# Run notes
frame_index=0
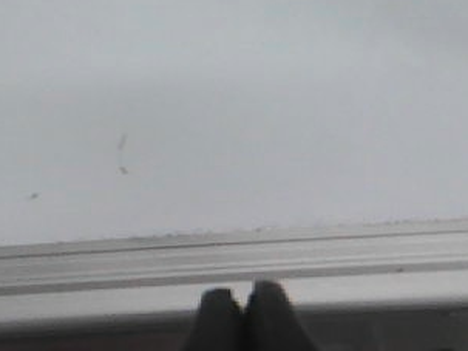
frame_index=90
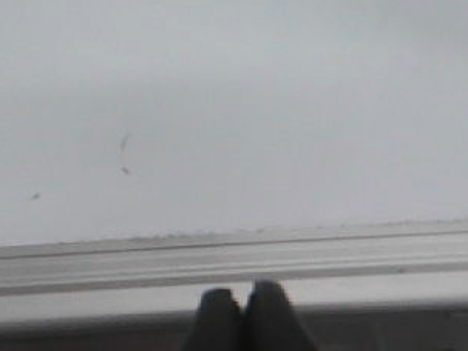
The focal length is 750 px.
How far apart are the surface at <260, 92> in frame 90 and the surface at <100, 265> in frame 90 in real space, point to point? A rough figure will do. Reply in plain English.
In the real scene, the surface at <260, 92> in frame 90 and the surface at <100, 265> in frame 90 are separated by 6 centimeters, point to point.

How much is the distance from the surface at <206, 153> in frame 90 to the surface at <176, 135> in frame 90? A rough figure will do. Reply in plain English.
The surface at <206, 153> in frame 90 and the surface at <176, 135> in frame 90 are 1 centimeter apart.

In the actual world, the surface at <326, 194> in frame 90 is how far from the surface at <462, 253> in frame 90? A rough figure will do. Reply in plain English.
The direct distance between the surface at <326, 194> in frame 90 and the surface at <462, 253> in frame 90 works out to 3 centimeters.

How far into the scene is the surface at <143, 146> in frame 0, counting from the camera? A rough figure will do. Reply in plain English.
The distance between the lens and the surface at <143, 146> in frame 0 is 19 centimeters.

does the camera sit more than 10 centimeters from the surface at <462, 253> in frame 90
yes

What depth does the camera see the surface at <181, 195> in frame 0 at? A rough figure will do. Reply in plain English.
The surface at <181, 195> in frame 0 has a depth from the camera of 18 centimeters.

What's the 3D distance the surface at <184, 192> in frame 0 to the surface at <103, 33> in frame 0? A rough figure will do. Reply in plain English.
As the crow flies, the surface at <184, 192> in frame 0 to the surface at <103, 33> in frame 0 is 5 centimeters.

